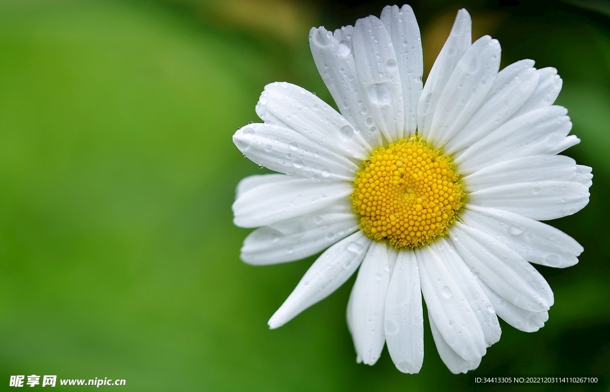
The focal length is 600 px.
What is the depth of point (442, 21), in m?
0.109
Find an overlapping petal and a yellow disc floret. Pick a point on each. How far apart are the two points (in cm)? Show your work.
Overlapping petal: pixel (370, 303), depth ≈ 8.2 cm
Yellow disc floret: pixel (407, 194), depth ≈ 8.0 cm
Offset across the image ≈ 1.6 cm
Depth offset = 8.2 − 8.0 = 0.2 cm
Total distance = √(offset across the image² + depth offset²) = √(1.6² + 0.2²) = 1.6 cm
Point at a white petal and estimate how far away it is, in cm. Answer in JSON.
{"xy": [442, 70], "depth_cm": 7.5}
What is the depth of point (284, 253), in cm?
8.0
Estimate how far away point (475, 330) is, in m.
0.076
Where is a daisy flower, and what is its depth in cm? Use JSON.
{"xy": [416, 188], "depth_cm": 7.9}
